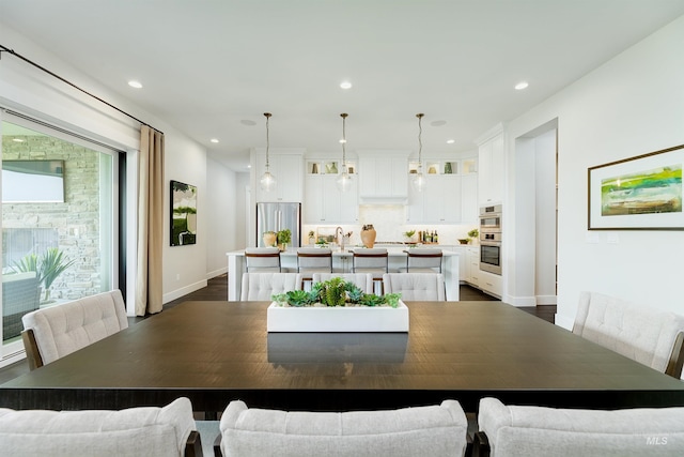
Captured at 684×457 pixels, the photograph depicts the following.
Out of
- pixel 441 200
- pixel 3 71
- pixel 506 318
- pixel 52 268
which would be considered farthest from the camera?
pixel 441 200

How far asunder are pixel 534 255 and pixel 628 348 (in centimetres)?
397

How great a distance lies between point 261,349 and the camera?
1253 millimetres

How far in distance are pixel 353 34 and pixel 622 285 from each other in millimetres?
3473

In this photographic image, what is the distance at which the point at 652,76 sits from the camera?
9.04ft

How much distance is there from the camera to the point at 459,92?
384 cm

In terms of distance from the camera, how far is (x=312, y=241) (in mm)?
6883

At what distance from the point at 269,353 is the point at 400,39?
2763 mm

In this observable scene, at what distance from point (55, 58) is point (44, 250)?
192cm

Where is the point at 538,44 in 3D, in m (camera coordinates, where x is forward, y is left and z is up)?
(2.82, -1.78, 1.67)

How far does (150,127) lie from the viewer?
14.5 feet

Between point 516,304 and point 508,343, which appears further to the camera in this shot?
point 516,304

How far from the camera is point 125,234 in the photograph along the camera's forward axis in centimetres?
434

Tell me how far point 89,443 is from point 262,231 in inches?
240

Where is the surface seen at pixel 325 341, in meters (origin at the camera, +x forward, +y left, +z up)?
(1.34, 0.07, -0.49)

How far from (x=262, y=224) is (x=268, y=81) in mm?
3387

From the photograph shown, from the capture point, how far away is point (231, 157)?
290 inches

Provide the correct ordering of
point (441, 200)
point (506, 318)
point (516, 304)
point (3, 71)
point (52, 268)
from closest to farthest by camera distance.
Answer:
point (506, 318)
point (3, 71)
point (52, 268)
point (516, 304)
point (441, 200)

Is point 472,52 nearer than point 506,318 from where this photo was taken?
No

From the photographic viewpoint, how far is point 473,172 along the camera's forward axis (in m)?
6.70

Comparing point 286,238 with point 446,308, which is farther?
point 286,238

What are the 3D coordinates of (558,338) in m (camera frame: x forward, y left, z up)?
(1.38, -0.96, -0.49)

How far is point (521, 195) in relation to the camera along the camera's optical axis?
190 inches
